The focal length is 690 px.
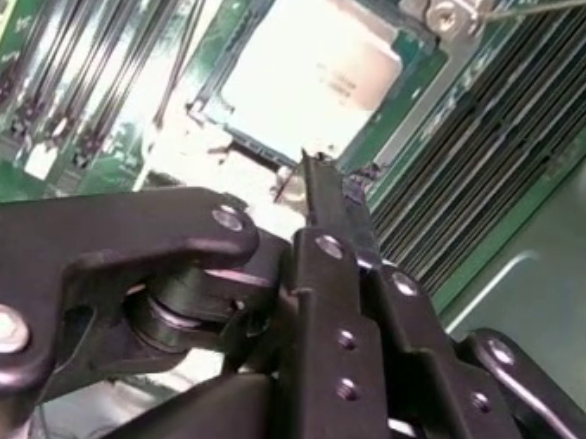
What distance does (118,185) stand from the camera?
226mm

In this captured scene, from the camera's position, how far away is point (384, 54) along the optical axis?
19.9 cm

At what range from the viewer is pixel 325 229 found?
5.00 inches

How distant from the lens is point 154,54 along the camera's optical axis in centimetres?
20.3

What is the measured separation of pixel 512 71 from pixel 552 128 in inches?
0.98

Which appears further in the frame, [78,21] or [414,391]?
[78,21]

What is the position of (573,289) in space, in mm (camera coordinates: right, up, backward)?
(83, -21, -205)

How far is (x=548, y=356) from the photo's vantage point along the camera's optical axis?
199 mm

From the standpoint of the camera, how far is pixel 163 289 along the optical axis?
0.106m

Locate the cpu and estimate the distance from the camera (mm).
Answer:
[313, 68], 200 mm

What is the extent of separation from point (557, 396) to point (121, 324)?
0.072 meters

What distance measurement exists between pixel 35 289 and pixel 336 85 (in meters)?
0.142

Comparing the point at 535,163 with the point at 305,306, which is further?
the point at 535,163

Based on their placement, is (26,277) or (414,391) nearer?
(26,277)

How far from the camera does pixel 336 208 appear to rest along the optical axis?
0.144 metres

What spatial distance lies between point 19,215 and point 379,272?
6.6 cm

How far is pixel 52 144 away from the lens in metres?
0.203

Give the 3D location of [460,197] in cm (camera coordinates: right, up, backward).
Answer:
(5.5, 0.7, -22.8)
